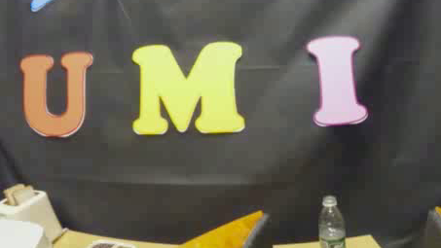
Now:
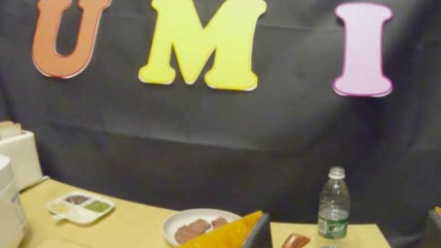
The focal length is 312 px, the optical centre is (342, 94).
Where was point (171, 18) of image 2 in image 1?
[154, 71]
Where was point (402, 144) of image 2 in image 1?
[384, 160]
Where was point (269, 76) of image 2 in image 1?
[254, 116]
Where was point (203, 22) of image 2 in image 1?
[185, 72]
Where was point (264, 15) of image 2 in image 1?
[241, 58]
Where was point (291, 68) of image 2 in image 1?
[273, 106]
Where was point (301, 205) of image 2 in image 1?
[301, 228]
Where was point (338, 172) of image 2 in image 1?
[330, 200]
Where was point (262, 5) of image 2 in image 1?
[238, 49]
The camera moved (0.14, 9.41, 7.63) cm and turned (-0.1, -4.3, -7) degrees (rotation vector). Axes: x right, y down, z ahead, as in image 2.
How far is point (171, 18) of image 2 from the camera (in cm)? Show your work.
Same point in image 1: (154, 71)
Lens distortion: too large to triangulate
Estimated depth ≈ 76.0 cm
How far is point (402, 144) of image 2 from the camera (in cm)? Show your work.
Same point in image 1: (384, 160)
Lens distortion: too large to triangulate
Estimated depth ≈ 89.9 cm
